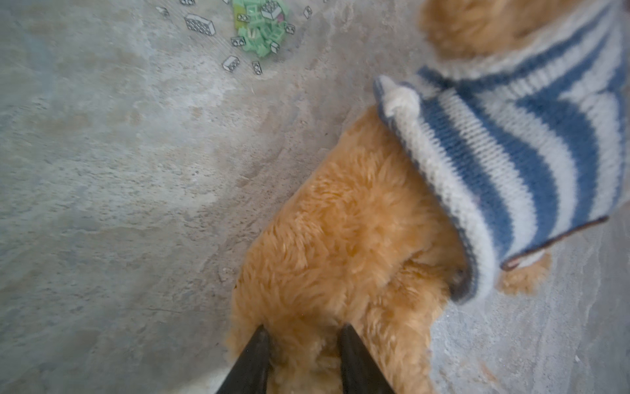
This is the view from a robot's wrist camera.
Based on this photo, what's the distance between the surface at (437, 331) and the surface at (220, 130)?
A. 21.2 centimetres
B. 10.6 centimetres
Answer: A. 21.2 centimetres
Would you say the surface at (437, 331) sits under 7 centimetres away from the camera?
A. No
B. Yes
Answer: A. No
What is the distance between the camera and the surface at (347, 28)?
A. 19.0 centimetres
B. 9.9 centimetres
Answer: A. 19.0 centimetres
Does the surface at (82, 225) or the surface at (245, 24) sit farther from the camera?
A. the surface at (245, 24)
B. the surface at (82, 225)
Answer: A. the surface at (245, 24)
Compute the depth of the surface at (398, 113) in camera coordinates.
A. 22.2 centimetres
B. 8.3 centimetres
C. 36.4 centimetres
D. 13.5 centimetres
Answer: B. 8.3 centimetres
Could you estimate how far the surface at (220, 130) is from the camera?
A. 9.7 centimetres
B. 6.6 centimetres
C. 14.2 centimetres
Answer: C. 14.2 centimetres
